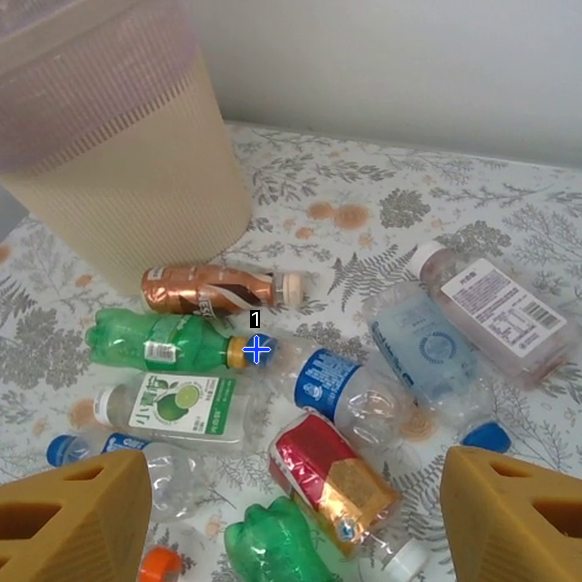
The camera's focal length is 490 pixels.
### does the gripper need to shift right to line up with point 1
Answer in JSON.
{"answer": false}

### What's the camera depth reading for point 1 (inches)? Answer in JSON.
{"answer_in": 17.8}

